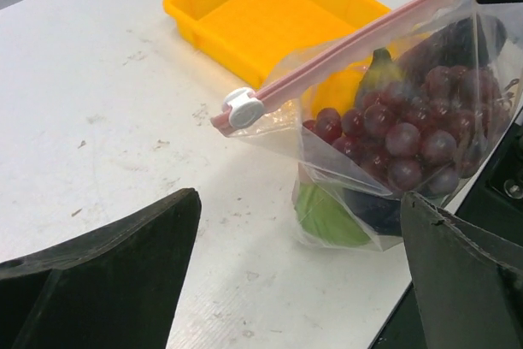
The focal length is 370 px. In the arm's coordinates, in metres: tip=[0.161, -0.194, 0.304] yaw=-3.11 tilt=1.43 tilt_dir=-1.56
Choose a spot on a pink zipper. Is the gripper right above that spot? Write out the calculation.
Pink zipper: pixel (418, 11)
Spot straight below the gripper: (261, 310)
Error right in the image ≈ 0.050 m
Error up in the image ≈ 0.085 m
Image right, in the arm's axes = (cos(yaw), sin(yaw)) = (cos(-3.11), sin(-3.11)) = (-1.000, -0.032)
Image up, in the arm's axes = (-sin(yaw), cos(yaw)) = (0.032, -1.000)
Move = error right * image right + error up * image up = 0.050 * (-1.000, -0.032) + 0.085 * (0.032, -1.000) = (-0.047, -0.087) m
Goal = tip + move = (0.161, -0.194) + (-0.047, -0.087) = (0.114, -0.281) m
Distance to move = sqrt((-0.047)^2 + (-0.087)^2) = 0.099 m
Lined up (within 0.02 m)? 0.099 >= 0.02, so no
